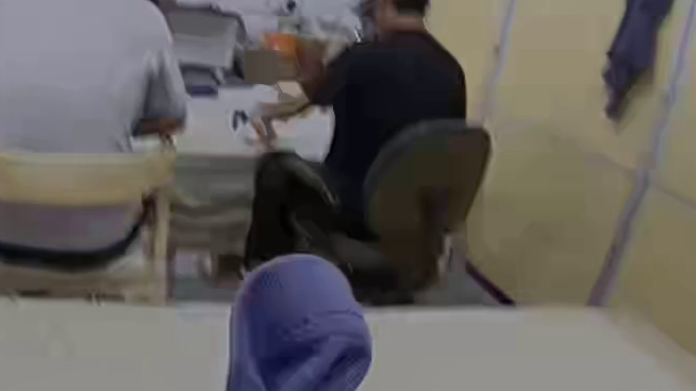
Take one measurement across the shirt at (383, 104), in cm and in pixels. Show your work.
Physical size: about 51.4 cm
Opposite edges: (323, 169), (440, 44)
Apparent size = sqrt((440 - 323)^2 + (169 - 44)^2) = 171 px
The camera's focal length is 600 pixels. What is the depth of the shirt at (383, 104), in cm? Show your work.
Depth = focal length * physical size / apparent size = 600 * 51.4 / 171 = 180.4 cm
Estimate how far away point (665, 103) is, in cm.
167.4
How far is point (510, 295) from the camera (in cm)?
227.9
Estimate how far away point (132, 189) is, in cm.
119.9
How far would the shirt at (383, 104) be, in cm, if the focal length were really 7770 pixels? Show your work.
Depth = focal length * physical size / apparent size = 7770 * 51.4 / 171 = 2335.5 cm
